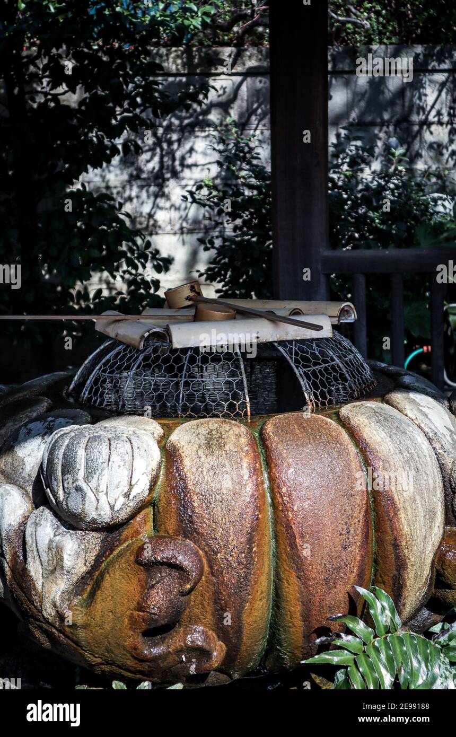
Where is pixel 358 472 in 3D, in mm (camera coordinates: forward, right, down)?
(2570, 437, 348)

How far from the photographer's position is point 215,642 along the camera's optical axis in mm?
2449

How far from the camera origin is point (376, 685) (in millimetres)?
2422

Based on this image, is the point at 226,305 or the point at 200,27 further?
the point at 200,27

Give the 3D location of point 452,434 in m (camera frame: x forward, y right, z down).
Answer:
(2.94, 0.86, 0.25)

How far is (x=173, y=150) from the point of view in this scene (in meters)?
7.21

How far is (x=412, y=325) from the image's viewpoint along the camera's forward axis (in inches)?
242

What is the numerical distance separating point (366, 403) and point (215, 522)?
76cm

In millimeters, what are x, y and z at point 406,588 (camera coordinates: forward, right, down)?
(2662, 618, 761)

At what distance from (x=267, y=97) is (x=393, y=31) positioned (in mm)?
2465

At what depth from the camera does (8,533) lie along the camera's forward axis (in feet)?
8.34

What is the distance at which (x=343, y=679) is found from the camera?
2.46 meters

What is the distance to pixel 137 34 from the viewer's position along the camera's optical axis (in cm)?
478

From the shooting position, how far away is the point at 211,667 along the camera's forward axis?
245 centimetres

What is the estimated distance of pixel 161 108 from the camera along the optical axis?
16.5ft

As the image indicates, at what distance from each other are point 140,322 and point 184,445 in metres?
0.63

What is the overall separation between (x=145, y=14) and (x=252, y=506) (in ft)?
12.9

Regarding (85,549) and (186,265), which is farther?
(186,265)

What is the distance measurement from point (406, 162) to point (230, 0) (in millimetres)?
2929

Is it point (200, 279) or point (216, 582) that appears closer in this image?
point (216, 582)

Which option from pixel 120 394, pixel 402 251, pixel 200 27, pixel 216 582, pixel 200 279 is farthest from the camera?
pixel 200 279

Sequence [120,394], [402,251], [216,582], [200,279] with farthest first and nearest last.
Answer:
[200,279]
[402,251]
[120,394]
[216,582]

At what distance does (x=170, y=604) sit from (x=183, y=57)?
234 inches
